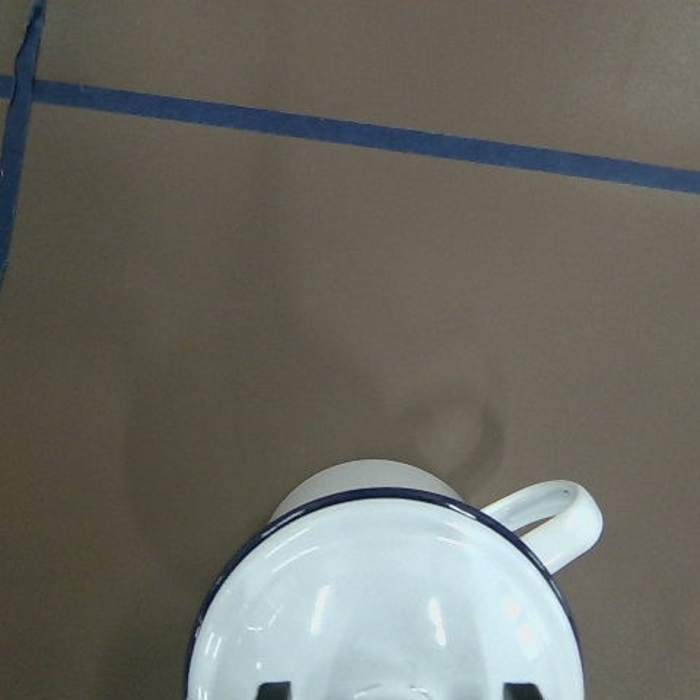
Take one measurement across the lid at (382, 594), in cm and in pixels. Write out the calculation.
True size ≈ 8.7 cm
Edges: (212, 594), (554, 594)
Apparent size = 554 - 212 = 342 px
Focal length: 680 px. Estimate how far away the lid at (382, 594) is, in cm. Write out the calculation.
Depth = focal length × true size / apparent size = 680 × 8.7 / 342 = 17.3 cm
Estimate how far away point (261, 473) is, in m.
0.287
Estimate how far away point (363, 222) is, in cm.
28.6
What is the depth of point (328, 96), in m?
0.286
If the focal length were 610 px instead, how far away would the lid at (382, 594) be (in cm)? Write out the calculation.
Depth = focal length × true size / apparent size = 610 × 8.7 / 342 = 15.5 cm
